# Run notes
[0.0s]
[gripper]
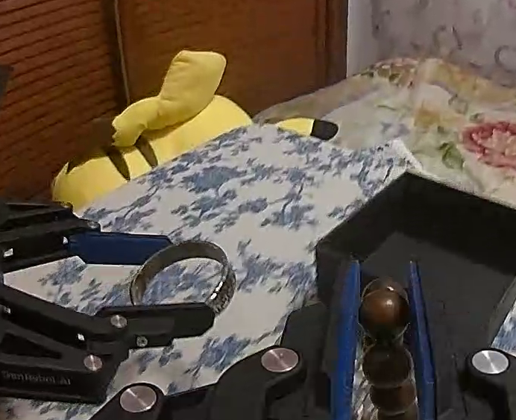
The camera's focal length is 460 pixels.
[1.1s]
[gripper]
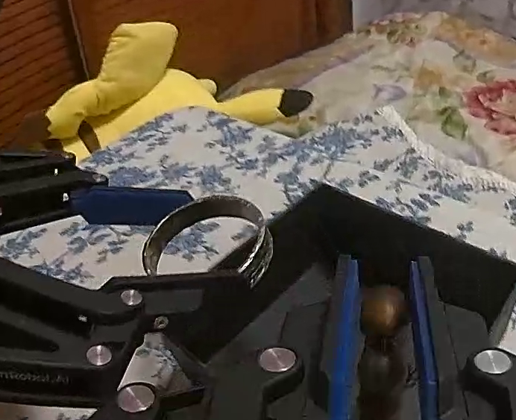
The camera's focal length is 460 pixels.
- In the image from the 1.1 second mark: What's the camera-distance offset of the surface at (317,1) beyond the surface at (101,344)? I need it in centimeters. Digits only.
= 117.7
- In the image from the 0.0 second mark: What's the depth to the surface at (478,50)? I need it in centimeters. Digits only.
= 193.7
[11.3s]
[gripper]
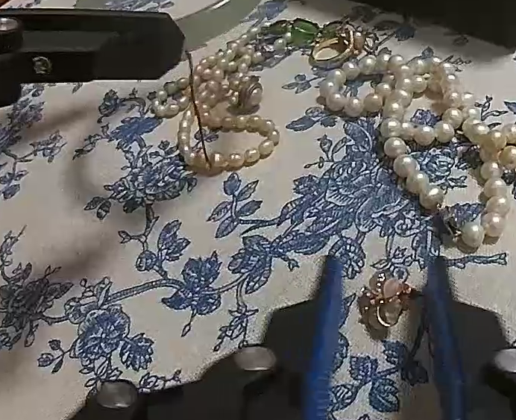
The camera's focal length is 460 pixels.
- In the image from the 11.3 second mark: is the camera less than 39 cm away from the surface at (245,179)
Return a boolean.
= true
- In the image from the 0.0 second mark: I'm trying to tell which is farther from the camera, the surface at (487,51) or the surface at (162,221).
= surface at (487,51)
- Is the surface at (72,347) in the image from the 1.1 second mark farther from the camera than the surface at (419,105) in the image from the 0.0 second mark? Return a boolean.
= false
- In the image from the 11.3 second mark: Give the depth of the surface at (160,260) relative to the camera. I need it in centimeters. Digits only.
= 15.2
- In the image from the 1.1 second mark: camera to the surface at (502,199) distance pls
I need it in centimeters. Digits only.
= 66.2
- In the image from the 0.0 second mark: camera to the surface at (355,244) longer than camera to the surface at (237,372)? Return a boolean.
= true
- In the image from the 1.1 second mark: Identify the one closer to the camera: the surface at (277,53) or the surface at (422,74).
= surface at (422,74)
